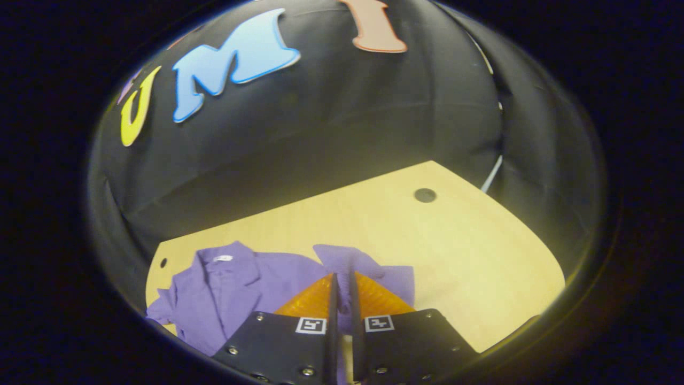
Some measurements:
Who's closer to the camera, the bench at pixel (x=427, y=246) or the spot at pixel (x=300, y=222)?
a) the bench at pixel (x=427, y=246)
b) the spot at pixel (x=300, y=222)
a
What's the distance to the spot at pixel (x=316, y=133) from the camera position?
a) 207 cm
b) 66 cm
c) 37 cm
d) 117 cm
c
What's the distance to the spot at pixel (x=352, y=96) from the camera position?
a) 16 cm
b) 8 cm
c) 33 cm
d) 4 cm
c
